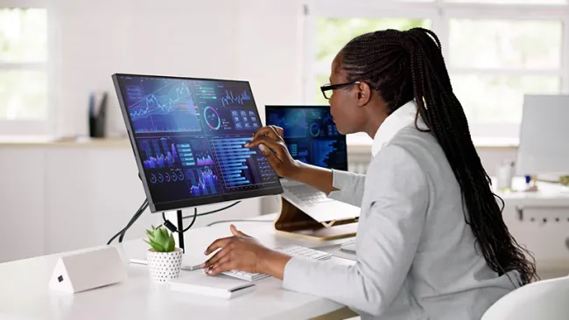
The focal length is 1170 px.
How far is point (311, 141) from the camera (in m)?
3.286
